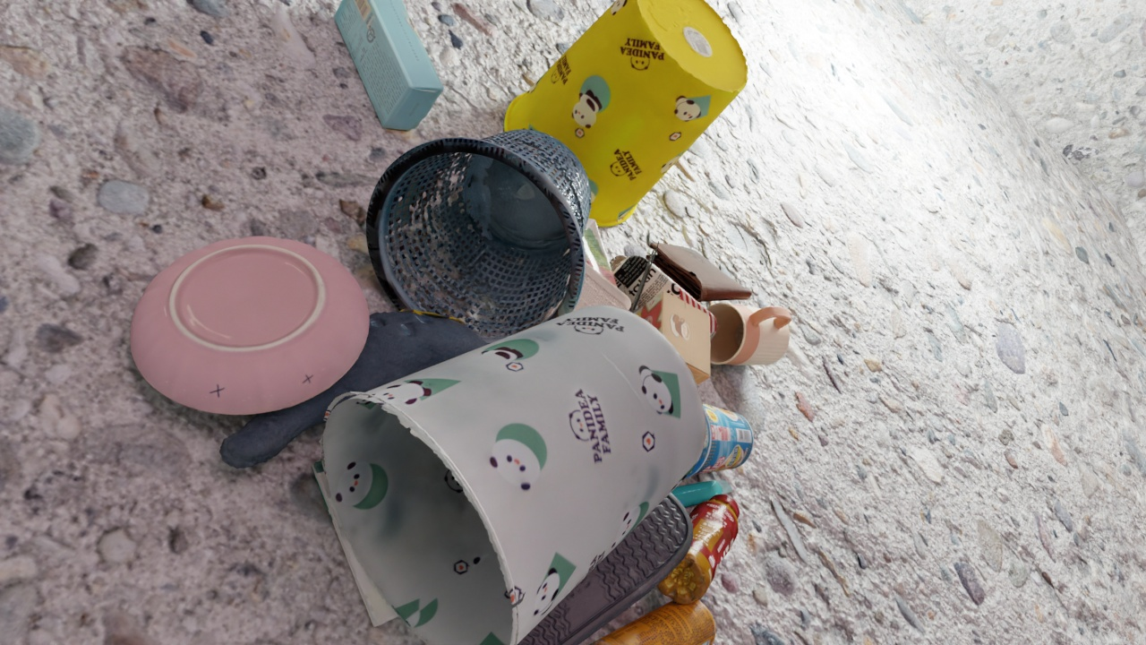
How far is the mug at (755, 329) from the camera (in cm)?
111.2
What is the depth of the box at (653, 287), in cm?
107.3
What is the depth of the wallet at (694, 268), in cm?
113.1
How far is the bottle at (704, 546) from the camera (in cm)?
89.5
